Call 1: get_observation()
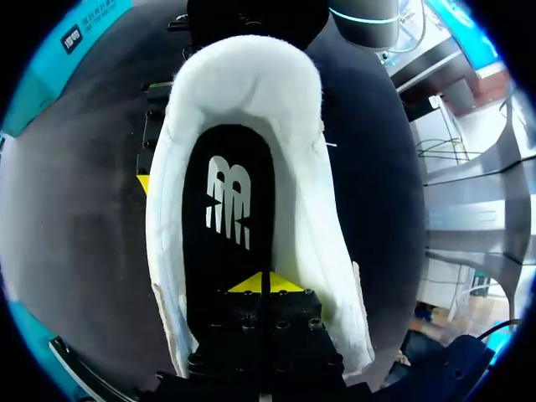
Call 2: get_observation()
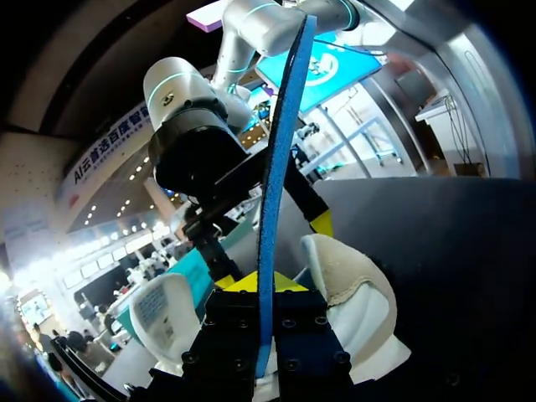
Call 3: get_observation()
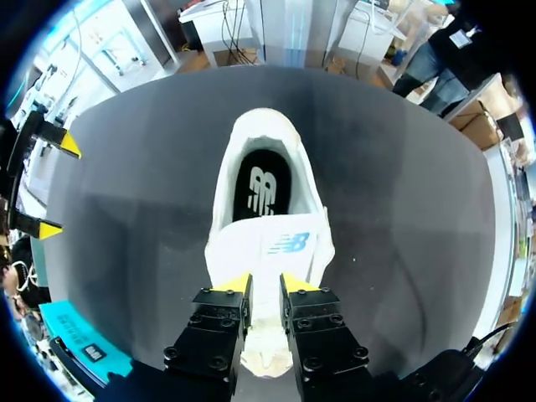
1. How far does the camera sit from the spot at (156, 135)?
25.8 centimetres.
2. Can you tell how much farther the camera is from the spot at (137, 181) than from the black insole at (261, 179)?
5.5 centimetres.
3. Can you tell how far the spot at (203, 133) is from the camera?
25.1 centimetres.
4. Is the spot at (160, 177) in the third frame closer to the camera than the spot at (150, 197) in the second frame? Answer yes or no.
Yes.
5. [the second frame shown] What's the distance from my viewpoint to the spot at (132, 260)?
448.3 centimetres.
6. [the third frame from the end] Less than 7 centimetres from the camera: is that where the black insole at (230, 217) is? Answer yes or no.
No.
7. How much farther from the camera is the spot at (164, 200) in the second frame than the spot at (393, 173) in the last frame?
557.1 centimetres.
